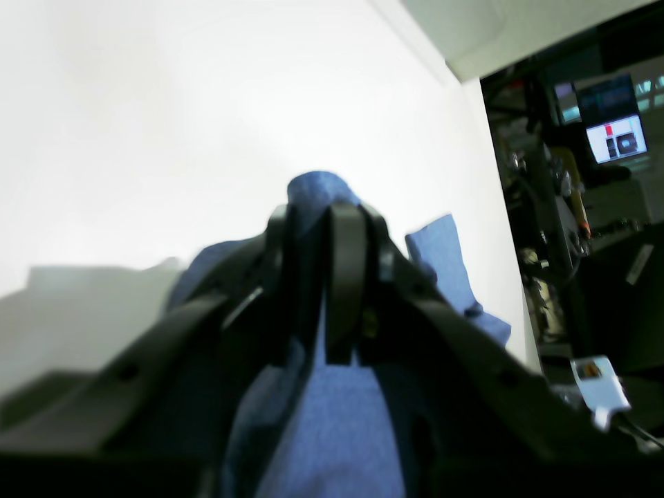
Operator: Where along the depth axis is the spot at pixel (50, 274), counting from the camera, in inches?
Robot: 6 in
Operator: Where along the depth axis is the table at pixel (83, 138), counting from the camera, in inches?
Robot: 7 in
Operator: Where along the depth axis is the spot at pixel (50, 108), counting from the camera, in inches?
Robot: 7 in
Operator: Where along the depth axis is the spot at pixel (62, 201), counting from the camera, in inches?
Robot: 6 in
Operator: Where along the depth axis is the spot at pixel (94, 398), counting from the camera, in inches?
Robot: 2 in
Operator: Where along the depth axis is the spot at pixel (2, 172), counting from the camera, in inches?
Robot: 6 in
